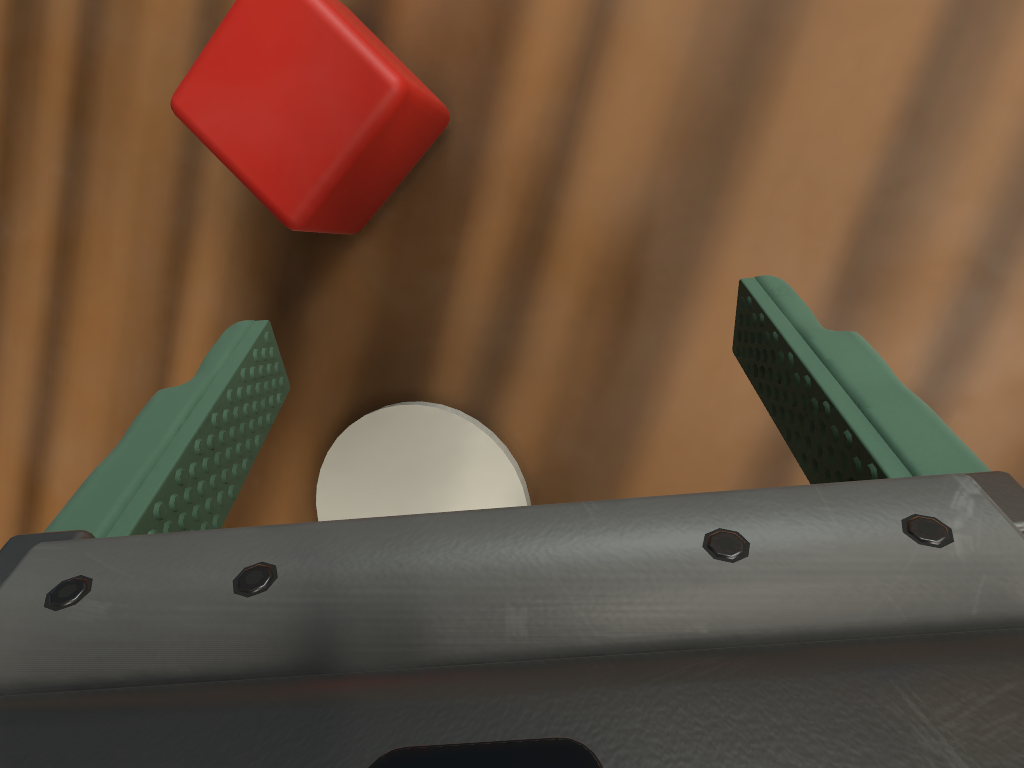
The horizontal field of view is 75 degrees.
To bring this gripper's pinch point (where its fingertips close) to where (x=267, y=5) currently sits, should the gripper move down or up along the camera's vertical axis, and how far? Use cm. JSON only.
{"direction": "up", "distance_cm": 10.1}

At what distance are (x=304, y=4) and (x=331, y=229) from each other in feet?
0.223

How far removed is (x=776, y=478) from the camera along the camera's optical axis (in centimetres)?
24.1

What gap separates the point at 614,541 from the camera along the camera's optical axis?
0.072m

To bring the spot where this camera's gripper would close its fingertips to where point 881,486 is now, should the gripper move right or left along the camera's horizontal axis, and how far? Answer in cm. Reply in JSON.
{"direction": "right", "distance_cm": 4.3}

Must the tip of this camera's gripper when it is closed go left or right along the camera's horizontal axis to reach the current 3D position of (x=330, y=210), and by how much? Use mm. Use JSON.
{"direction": "left", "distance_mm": 58}

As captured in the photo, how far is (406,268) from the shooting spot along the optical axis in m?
0.257

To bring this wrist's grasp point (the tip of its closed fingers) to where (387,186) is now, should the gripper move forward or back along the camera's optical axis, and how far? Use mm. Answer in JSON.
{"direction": "forward", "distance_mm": 77}

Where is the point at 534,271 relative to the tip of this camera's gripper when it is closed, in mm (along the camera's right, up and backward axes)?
(10, 30, -83)

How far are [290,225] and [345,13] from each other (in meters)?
0.070

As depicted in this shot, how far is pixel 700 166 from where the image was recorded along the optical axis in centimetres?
22.8

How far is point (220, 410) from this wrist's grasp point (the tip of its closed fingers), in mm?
66

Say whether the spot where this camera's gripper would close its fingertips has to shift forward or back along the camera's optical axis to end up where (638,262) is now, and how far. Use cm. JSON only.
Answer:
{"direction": "forward", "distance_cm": 7.4}

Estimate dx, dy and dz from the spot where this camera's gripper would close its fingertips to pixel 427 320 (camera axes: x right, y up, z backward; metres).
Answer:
(-0.031, 0.013, -0.096)

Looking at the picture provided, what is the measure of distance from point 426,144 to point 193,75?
0.076 metres

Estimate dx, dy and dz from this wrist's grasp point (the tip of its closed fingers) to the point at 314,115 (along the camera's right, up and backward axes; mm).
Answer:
(-58, 69, -39)

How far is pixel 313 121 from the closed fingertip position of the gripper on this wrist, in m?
0.097

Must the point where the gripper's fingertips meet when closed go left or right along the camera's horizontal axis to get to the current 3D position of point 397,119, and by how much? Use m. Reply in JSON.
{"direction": "left", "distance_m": 0.034}

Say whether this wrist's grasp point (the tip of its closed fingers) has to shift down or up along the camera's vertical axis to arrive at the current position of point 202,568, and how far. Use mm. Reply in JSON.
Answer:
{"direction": "down", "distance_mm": 32}

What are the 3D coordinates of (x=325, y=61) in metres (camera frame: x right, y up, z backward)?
(-0.055, 0.096, -0.198)
